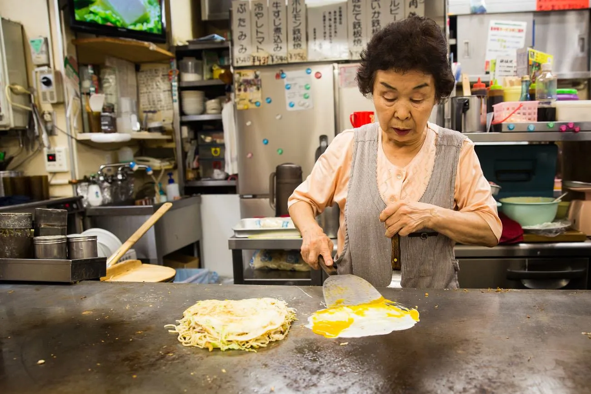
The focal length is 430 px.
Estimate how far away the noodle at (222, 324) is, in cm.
116.7
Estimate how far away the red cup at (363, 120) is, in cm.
271.1
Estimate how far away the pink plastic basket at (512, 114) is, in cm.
249.8
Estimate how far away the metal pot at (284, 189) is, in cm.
316.8
